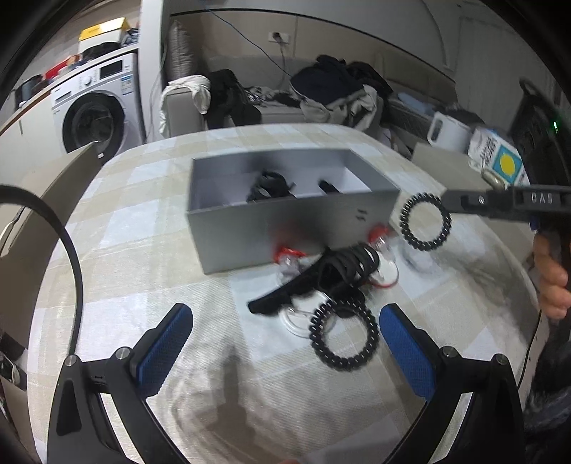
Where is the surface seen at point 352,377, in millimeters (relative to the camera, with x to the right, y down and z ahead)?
(46, 91, 125)

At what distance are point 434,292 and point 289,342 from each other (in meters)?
0.151

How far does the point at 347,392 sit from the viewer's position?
117 millimetres

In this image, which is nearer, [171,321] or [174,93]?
[171,321]

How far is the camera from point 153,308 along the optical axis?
14.9 centimetres

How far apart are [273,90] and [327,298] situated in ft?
4.964

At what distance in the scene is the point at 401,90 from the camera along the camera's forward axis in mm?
1716

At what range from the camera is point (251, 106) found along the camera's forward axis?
1.033m

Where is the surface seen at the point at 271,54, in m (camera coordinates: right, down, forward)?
(-0.105, -1.409, 1.186)

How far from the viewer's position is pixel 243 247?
16.9 centimetres

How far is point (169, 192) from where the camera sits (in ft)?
0.883

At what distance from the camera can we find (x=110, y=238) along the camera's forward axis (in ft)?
0.650

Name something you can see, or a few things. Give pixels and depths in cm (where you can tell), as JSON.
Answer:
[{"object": "checked tablecloth", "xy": [142, 250], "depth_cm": 19.2}, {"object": "grey box", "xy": [285, 217], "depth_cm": 16.2}, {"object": "black spiral hair tie", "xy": [344, 333]}]

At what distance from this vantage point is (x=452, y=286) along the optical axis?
0.184m

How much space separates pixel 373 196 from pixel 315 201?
0.056 meters

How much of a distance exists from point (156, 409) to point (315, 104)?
1.356m

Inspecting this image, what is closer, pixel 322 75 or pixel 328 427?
pixel 328 427

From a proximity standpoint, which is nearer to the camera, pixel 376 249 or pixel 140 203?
pixel 376 249
